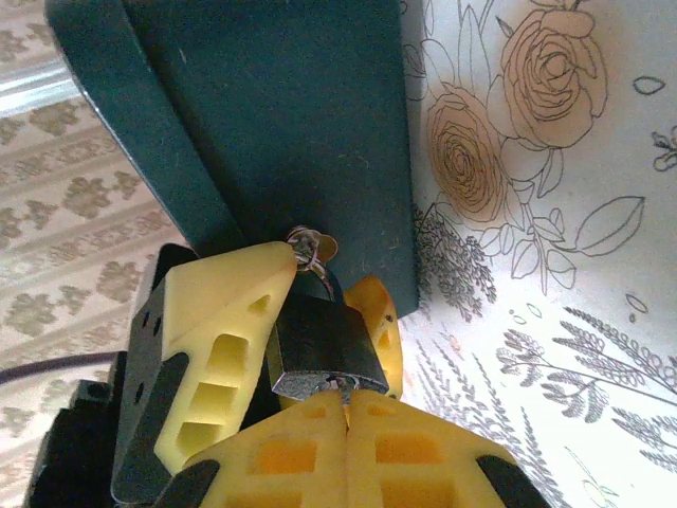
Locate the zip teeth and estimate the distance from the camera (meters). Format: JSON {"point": null, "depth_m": null}
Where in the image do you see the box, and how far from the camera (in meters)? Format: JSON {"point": [275, 128], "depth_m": 0.112}
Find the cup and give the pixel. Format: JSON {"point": null}
